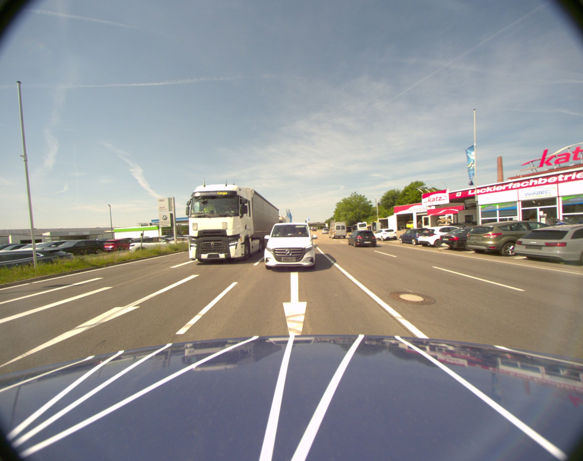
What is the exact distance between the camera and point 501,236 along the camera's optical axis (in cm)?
1003

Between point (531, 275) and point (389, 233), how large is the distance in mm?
17745

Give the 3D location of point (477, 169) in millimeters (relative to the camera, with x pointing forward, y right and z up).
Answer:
(19410, 17561, 5954)

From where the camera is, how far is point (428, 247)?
53.2 ft

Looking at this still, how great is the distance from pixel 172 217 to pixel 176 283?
1355 centimetres

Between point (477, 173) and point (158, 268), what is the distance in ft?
88.3

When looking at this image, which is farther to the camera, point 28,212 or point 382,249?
point 382,249

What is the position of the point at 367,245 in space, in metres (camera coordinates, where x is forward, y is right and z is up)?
(15.58, 5.69, -0.93)

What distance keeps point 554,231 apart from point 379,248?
8772 mm

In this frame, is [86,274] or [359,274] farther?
[86,274]

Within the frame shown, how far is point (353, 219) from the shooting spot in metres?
66.0

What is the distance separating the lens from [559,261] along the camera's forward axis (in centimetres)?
746

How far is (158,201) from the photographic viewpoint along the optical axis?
1791 cm

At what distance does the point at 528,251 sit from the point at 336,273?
8180 mm

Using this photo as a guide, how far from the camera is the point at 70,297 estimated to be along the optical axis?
563cm

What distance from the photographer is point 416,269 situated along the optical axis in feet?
26.3

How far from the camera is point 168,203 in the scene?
705 inches

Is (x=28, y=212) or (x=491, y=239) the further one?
(x=491, y=239)

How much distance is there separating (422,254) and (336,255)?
5.08m

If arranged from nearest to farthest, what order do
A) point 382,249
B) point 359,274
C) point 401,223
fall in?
1. point 359,274
2. point 382,249
3. point 401,223

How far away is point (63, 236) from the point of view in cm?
4606

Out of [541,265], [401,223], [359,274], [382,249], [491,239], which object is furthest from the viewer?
[401,223]

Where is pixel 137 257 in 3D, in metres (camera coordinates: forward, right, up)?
(12.11, -9.18, -1.44)
